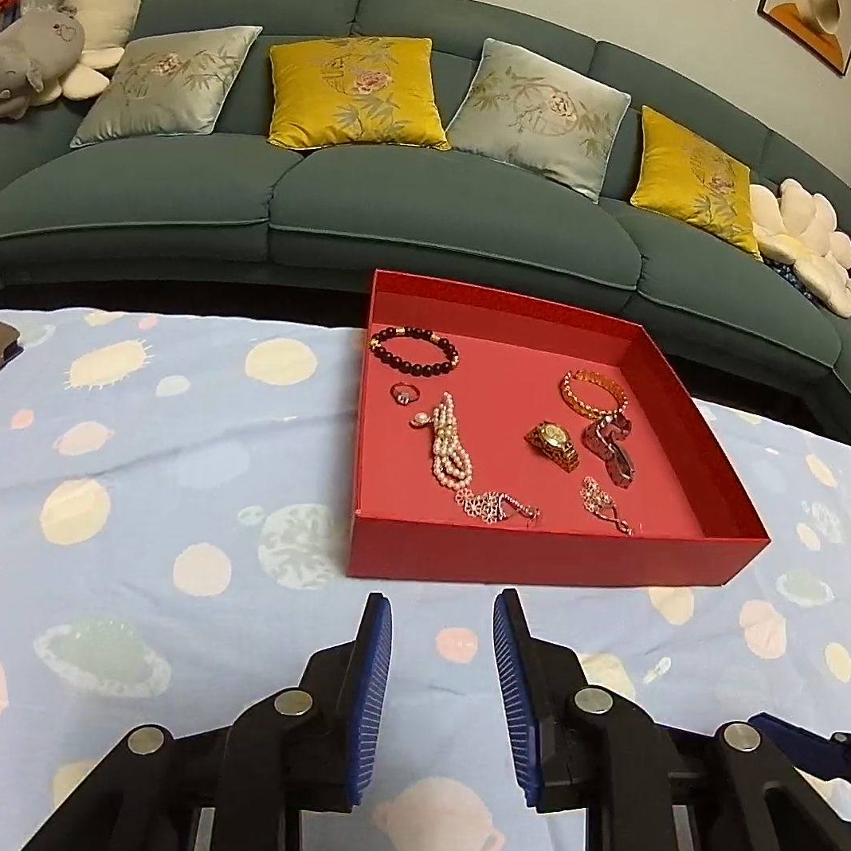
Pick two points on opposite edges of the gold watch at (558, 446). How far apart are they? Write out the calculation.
Real size ≈ 3.8 cm
Edge pixels: (534, 426), (578, 463)
Size in the image = √((578 − 534)² + (463 − 426)²) = 57 px
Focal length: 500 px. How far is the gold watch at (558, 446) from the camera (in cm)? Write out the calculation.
Distance from the camera = focal length × real size / size in the image = 500 × 3.8 / 57 = 33.3 cm
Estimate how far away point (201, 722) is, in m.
0.168
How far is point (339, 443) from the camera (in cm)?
29.0
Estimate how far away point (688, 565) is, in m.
0.254
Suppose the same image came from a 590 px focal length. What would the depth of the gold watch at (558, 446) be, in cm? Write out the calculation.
Distance from the camera = focal length × real size / size in the image = 590 × 3.8 / 57 = 39.3 cm
